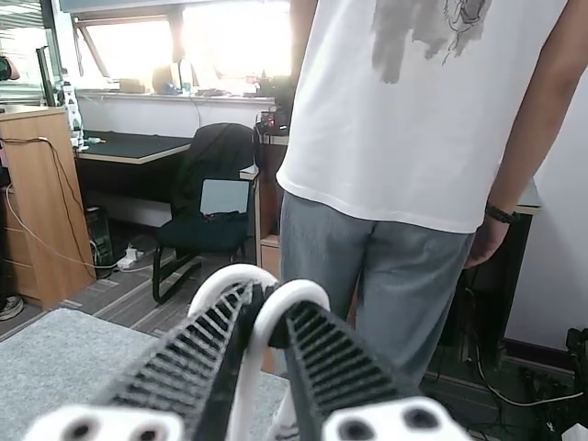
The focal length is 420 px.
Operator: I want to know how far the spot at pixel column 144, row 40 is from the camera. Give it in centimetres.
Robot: 243.6 centimetres.
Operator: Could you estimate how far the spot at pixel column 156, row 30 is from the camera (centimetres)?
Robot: 238.7 centimetres.
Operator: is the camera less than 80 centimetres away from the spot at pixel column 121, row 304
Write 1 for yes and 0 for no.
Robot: 0
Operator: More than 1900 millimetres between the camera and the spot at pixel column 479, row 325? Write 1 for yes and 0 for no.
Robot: 0
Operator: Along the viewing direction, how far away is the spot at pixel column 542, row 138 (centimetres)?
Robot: 59.5 centimetres.
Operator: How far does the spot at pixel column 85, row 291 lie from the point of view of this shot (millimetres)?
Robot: 1884 millimetres.
